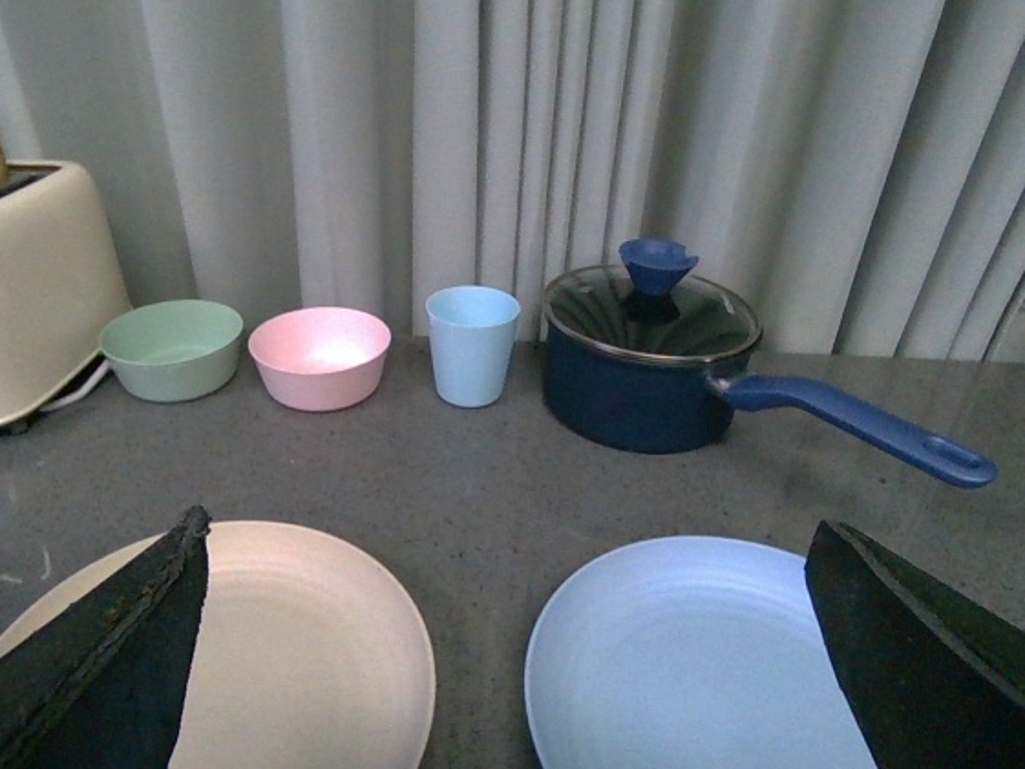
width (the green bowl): 11 cm.
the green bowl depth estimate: 65 cm.
